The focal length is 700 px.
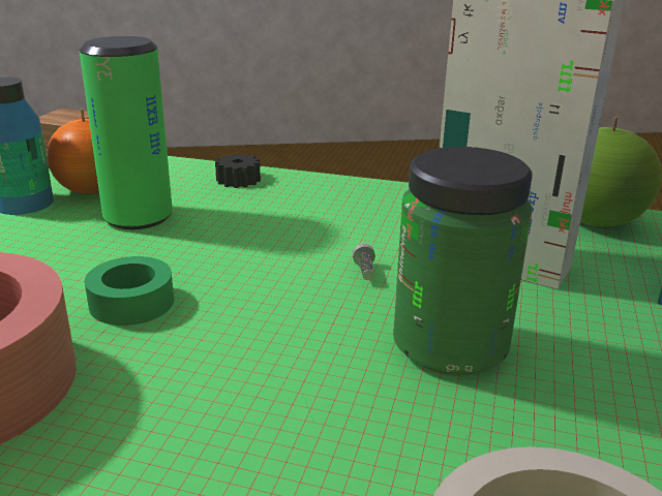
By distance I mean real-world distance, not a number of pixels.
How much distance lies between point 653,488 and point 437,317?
121mm

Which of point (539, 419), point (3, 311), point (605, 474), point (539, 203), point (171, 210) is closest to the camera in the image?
point (605, 474)

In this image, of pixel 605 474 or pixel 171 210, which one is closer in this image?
pixel 605 474

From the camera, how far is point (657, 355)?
0.390m

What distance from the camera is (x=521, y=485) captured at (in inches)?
11.05

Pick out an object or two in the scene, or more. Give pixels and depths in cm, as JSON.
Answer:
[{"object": "bottle", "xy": [12, 149], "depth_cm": 51.9}, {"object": "can", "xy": [127, 129], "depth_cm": 48.3}, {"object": "jar", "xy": [461, 257], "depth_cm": 33.3}]

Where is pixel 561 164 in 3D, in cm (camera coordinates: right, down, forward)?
(13.7, -4.9, 42.0)

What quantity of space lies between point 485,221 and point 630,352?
0.134 metres

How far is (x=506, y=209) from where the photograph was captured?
327 mm

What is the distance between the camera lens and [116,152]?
48.9cm

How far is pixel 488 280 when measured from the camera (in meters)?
0.339

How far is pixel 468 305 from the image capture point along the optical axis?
1.129 ft

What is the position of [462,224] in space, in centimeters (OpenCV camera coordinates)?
(6.1, -1.1, 32.7)

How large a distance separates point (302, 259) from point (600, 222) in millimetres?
222

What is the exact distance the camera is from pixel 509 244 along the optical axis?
33.4 cm

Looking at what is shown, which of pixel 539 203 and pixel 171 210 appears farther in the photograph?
pixel 171 210

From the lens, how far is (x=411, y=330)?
36.5cm

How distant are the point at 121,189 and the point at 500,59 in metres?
0.275
